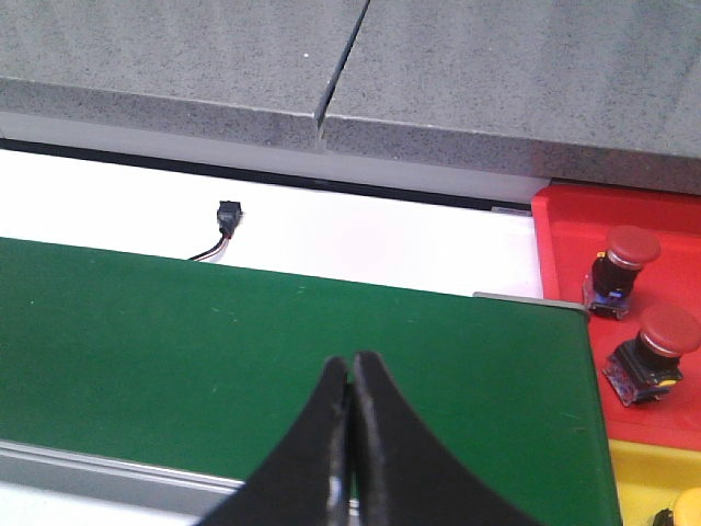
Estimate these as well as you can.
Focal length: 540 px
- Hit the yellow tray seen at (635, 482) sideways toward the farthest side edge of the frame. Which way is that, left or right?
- left
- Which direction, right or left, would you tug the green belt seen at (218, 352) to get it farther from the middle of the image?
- left
